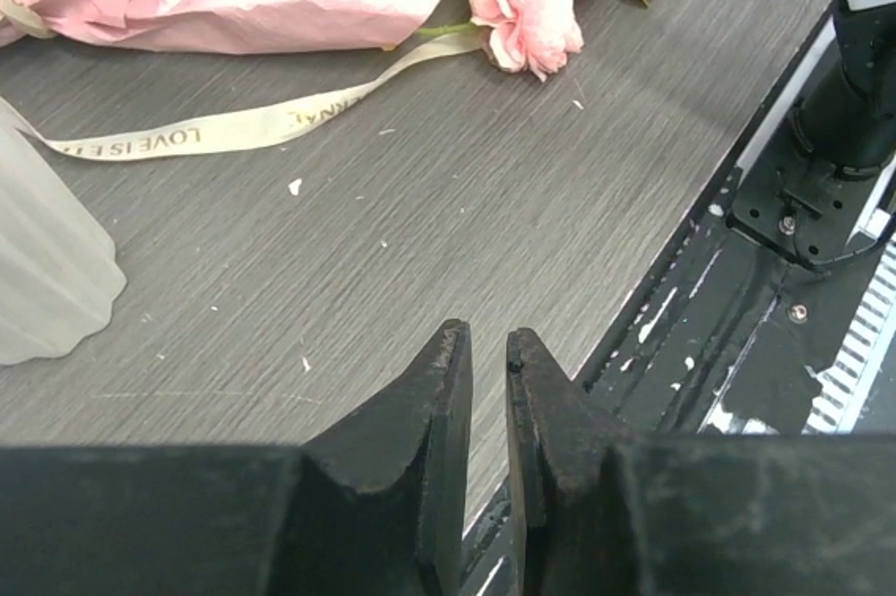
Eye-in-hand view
A vertical line sweeps across the photo from left to right. Which does it reach last, the cream ribbon near column 257, row 128 or the green stem near column 466, row 26?
A: the cream ribbon
B: the green stem
B
With scissors working up from the picture's bottom, which of the green stem near column 466, row 26 or the cream ribbon near column 257, row 128 do they reach first?
A: the green stem
B: the cream ribbon
B
Taking error as where the robot ended minus where it should be, in image x increasing rightward: if it should be at the cream ribbon near column 257, row 128 but ended at the green stem near column 466, row 26, is the error positive or negative?
A: negative
B: positive
B
